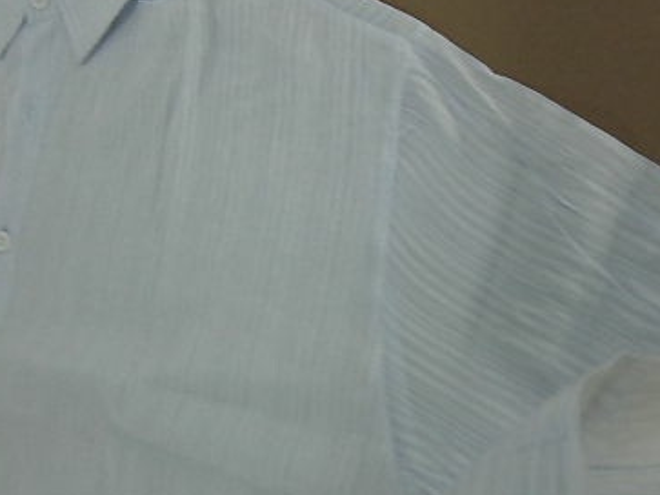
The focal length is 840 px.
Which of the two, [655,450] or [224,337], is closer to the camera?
[655,450]

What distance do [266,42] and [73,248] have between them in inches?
6.35

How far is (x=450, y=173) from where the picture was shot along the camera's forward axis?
1.247 feet

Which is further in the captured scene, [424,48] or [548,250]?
[424,48]

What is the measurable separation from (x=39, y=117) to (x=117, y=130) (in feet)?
0.201

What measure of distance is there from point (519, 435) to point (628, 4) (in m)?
0.199

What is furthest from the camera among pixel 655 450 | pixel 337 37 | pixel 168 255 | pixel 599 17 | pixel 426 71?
pixel 168 255

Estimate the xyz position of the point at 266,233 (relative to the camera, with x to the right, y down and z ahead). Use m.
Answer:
(-0.032, -0.007, 0.421)

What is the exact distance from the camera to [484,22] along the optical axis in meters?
0.380

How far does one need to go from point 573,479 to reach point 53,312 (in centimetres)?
33.4

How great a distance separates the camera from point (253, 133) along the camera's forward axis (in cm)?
43.0

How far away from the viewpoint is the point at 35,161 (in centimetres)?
49.6

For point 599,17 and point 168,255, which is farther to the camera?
point 168,255

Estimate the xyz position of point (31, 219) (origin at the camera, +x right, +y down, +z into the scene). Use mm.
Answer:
(-175, -17, 493)

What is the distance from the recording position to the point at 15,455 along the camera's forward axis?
1.582 ft

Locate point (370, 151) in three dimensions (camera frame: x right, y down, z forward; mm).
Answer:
(19, -45, 396)

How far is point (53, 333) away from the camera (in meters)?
0.476

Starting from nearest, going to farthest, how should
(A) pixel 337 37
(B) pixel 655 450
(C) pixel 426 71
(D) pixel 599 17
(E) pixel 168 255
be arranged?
(B) pixel 655 450, (D) pixel 599 17, (C) pixel 426 71, (A) pixel 337 37, (E) pixel 168 255

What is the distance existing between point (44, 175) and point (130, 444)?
164 mm

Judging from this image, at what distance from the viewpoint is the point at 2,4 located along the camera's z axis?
517mm

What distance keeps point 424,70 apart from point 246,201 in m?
0.113

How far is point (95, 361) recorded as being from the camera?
0.461m

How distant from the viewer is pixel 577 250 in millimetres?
356
